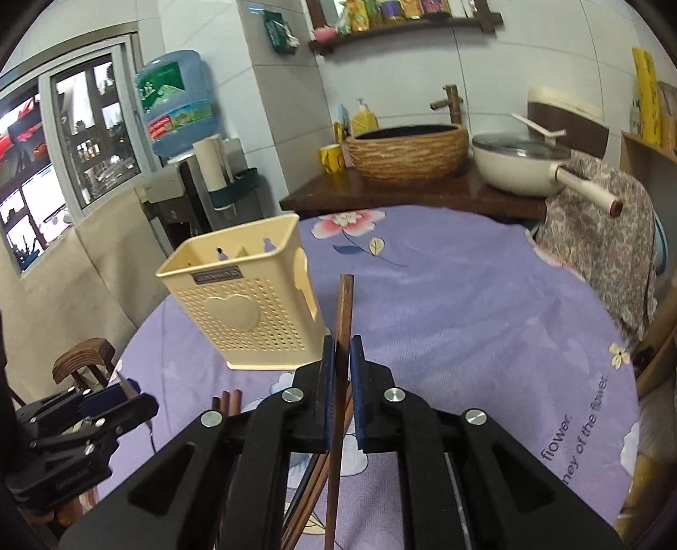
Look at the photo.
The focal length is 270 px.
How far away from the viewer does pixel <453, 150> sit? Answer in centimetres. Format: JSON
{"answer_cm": 59.8}
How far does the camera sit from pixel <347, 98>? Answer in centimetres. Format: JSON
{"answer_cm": 94.3}
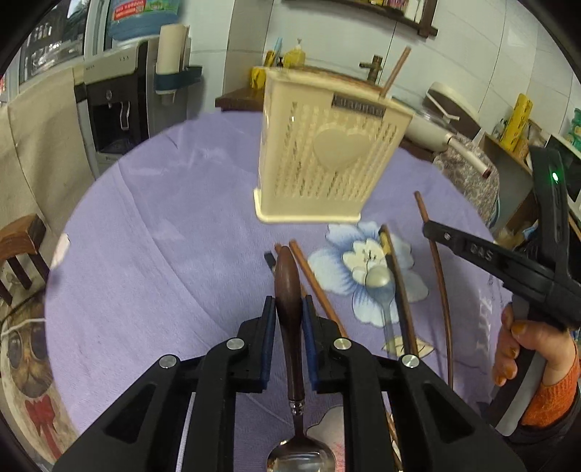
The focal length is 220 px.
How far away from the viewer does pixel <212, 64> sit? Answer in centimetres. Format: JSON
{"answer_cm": 57.6}
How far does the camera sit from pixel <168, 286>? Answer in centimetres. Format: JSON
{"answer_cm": 17.2}
